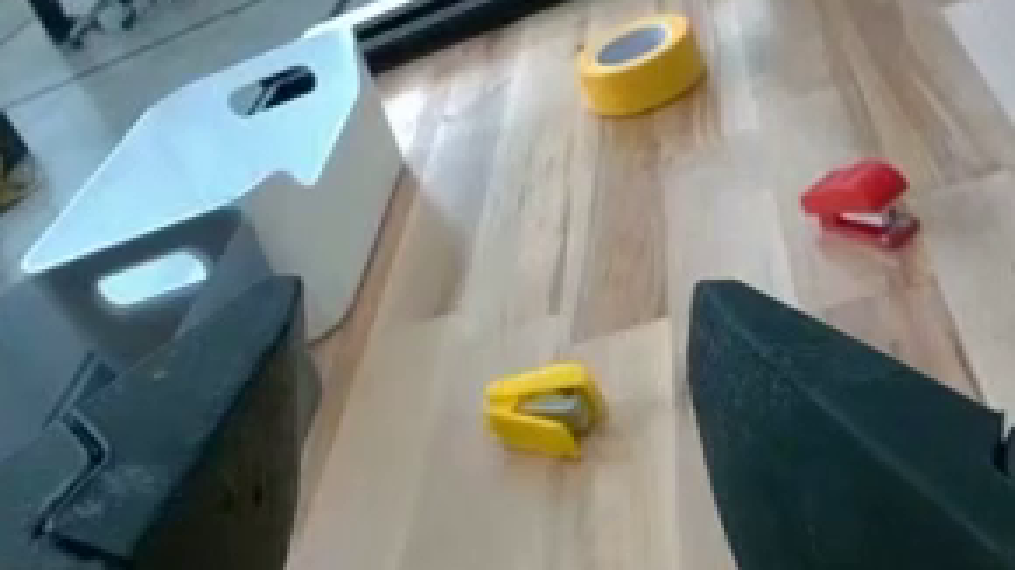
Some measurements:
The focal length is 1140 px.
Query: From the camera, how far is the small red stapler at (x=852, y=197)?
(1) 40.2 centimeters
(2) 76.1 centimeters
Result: 1
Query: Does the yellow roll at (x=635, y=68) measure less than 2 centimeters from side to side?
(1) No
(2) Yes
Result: 1
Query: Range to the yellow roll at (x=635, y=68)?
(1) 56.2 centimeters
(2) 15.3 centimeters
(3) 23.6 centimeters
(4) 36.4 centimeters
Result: 1
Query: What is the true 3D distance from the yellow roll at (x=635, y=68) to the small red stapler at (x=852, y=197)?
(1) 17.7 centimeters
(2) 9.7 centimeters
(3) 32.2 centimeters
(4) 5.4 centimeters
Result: 1
